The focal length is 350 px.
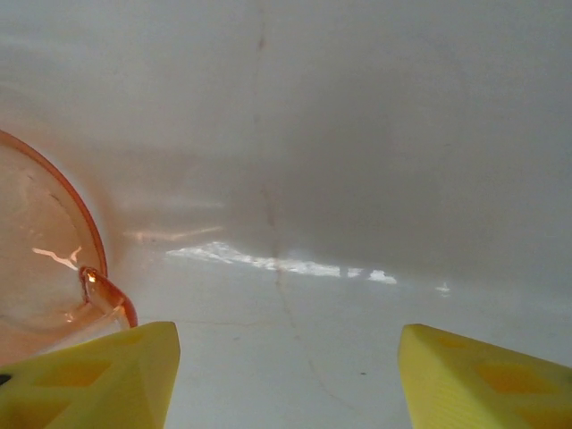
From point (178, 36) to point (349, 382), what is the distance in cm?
14.0

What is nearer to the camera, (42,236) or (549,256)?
(549,256)

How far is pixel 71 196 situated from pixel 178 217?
0.141ft

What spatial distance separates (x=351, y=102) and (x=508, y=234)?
66 mm

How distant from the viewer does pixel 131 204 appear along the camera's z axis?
0.432 ft

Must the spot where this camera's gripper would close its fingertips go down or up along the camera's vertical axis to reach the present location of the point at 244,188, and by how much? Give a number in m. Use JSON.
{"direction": "up", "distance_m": 0.043}

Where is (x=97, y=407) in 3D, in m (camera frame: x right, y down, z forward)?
(-0.030, 0.031, 0.056)

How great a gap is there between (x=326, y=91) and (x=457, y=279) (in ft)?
0.250

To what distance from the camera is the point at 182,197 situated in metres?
0.127

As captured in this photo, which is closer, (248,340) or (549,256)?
(549,256)

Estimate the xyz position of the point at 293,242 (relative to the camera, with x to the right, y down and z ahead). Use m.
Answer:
(0.003, 0.010, 0.125)

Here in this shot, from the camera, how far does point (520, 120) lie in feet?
0.335

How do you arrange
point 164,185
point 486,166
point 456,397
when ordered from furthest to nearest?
point 164,185 > point 486,166 > point 456,397

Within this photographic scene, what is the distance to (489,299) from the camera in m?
0.119

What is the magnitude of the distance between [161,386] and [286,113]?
0.278ft

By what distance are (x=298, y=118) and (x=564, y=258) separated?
9.6 cm

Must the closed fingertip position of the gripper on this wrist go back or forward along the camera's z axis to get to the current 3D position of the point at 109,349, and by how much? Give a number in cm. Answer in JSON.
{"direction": "back", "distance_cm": 2.0}

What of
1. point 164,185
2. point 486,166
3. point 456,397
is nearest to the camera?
point 456,397

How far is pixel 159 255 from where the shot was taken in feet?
0.447

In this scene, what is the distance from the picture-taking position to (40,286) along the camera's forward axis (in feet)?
0.467

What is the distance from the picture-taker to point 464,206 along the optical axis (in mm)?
112

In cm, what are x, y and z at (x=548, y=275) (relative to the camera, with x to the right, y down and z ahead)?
(8.6, 2.0, 11.3)

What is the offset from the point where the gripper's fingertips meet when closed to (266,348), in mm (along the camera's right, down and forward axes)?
(-8, 20, 46)

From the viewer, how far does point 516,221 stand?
11.0 cm

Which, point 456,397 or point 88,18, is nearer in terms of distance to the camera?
point 456,397

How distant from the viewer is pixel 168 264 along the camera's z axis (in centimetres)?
13.7

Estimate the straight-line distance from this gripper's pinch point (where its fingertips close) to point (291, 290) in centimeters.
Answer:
3.7
